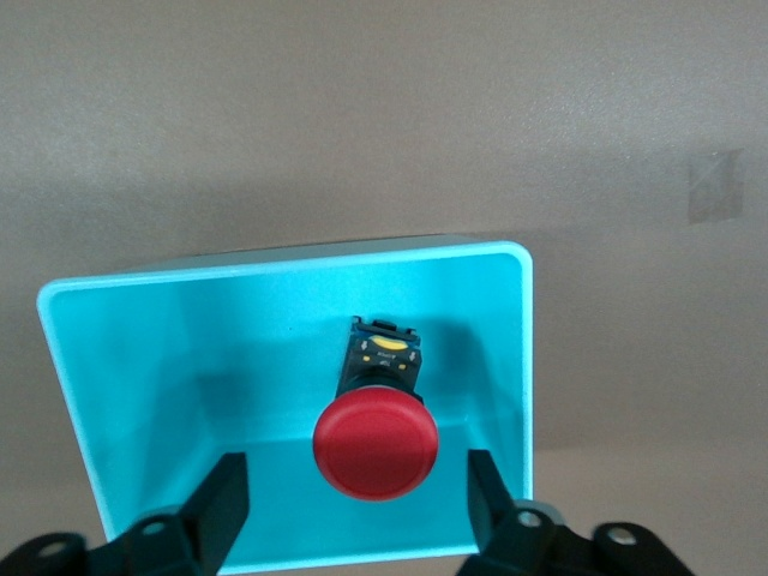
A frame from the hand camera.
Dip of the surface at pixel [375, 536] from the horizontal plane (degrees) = 85
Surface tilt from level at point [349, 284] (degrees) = 1
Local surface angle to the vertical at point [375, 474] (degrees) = 90
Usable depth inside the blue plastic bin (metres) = 0.069
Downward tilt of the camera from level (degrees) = 75
